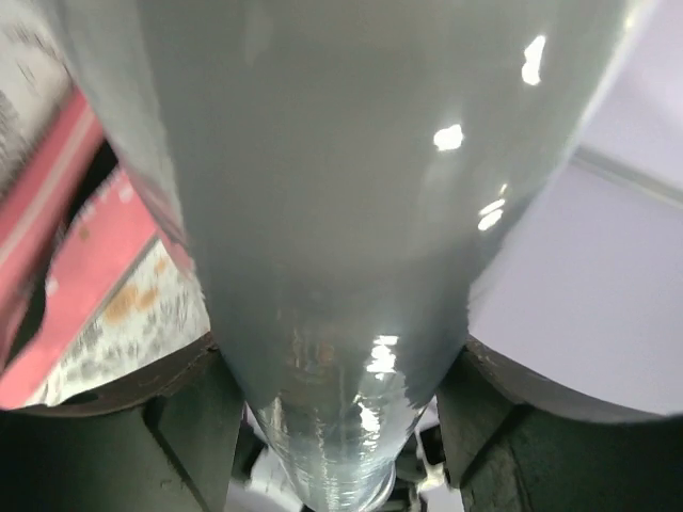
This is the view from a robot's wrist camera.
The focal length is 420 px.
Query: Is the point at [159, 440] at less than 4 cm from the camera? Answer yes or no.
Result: No.
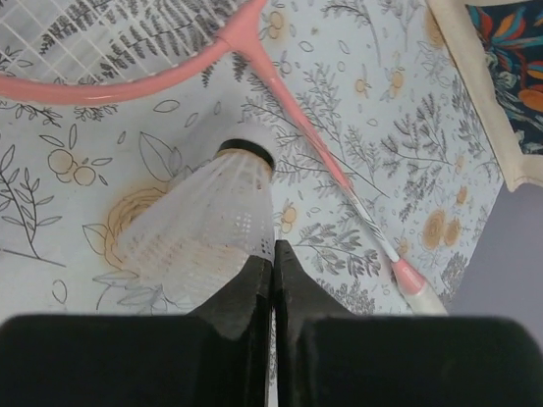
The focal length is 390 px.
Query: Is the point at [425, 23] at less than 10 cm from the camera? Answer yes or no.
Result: No.
